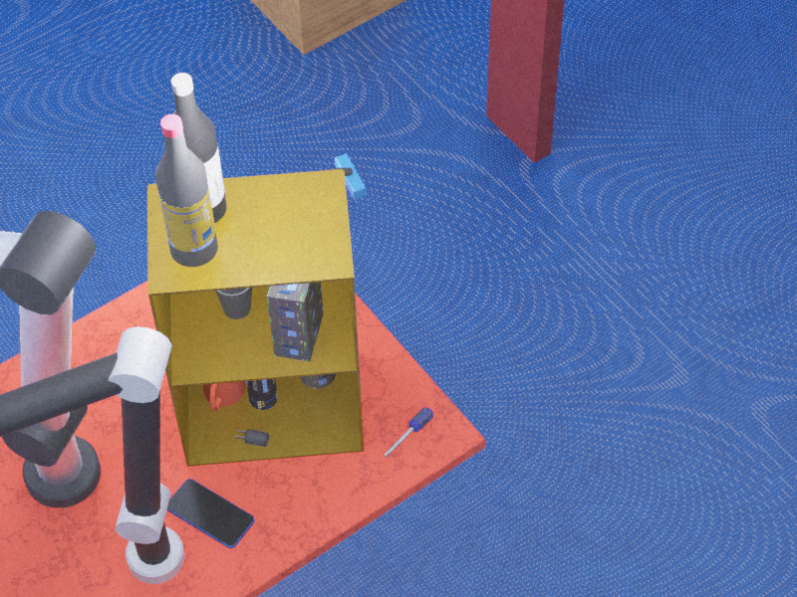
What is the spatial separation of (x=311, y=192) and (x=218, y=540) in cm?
66.2

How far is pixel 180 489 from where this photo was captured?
10.176ft

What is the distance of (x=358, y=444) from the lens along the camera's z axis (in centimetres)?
315.4

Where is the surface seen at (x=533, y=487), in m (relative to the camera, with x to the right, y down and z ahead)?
(0.319, 0.445, 4.105)

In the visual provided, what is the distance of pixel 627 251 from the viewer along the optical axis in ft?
14.776

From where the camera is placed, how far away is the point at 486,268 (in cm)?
447.8

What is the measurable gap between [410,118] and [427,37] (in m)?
0.311

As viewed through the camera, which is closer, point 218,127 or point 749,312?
point 749,312

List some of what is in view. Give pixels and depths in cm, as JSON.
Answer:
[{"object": "bottle", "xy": [184, 199], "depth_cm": 259.2}, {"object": "plug", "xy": [254, 437], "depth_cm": 314.0}]

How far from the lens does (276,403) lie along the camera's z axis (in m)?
3.207

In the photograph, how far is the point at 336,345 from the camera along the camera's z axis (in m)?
2.960

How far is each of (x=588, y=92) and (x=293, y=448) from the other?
200.7 centimetres

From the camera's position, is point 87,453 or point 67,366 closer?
point 67,366

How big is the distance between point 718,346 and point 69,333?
2096 mm

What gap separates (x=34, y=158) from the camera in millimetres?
4711

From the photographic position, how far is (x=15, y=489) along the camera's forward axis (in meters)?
3.116

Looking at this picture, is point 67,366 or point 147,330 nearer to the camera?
point 147,330

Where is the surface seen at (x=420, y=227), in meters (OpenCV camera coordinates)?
(0.059, -0.187, 4.558)
